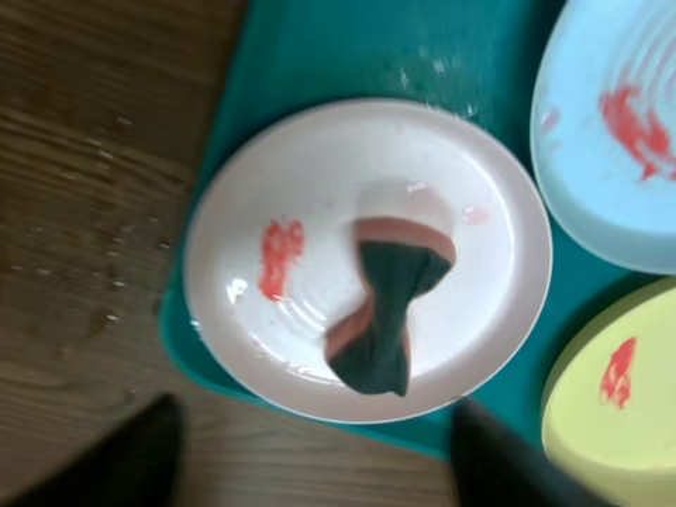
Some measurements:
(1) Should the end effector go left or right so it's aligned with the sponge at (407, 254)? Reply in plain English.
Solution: Confirmed: right.
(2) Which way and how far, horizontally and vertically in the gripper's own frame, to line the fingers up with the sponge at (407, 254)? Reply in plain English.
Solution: Move the gripper 0.044m to the right and 0.024m down.
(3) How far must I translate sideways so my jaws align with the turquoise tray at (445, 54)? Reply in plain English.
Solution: Should be 0.059m to the right.
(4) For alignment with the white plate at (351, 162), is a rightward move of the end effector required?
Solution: yes
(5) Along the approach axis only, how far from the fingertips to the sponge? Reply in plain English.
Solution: 0.126m more.
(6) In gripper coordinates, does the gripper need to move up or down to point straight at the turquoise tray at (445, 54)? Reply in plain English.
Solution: You'd move up.
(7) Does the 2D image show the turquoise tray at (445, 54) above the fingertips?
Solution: Yes.
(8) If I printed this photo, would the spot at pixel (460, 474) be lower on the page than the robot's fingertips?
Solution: Yes.
